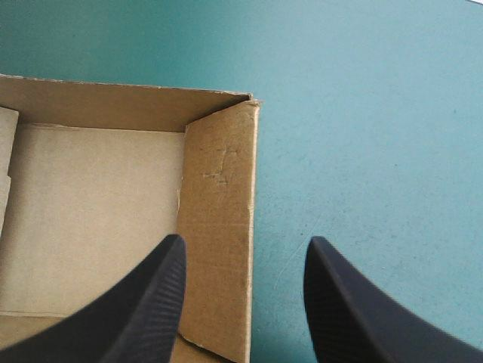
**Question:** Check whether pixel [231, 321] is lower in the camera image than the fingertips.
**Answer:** yes

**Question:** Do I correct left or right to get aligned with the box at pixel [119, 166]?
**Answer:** left

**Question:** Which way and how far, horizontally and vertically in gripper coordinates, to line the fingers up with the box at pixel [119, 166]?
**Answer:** left: 11.9 centimeters, then down: 5.7 centimeters

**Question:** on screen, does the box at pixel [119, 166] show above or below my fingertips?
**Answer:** above

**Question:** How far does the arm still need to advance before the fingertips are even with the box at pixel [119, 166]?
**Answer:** around 23.2 centimeters

